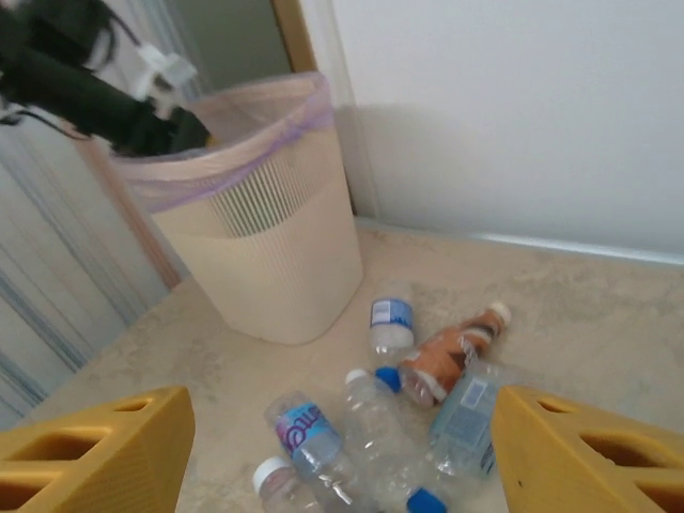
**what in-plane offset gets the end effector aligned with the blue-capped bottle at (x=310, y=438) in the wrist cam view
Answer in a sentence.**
In the wrist camera view, aligning the jaws with the blue-capped bottle at (x=310, y=438) takes a move of 3.1 cm left and 26.4 cm down.

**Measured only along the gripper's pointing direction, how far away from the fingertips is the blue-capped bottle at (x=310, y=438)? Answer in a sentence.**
Along where the gripper points, the separation between its tips and the blue-capped bottle at (x=310, y=438) is 20.9 cm.

